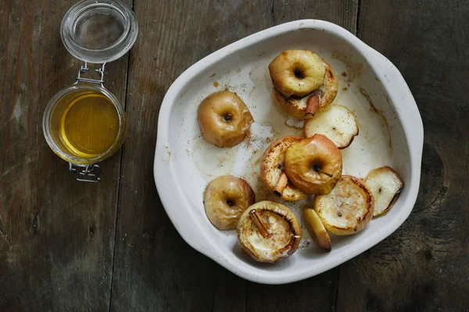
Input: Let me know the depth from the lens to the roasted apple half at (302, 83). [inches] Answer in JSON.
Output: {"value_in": 31.0}
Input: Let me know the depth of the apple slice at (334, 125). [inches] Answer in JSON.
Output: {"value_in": 32.1}
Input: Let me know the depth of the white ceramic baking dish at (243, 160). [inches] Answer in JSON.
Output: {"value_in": 32.6}
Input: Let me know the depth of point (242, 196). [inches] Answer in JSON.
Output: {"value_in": 31.6}
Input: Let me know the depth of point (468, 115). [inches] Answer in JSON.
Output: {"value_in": 33.1}
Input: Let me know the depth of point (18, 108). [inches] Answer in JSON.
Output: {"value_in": 33.4}
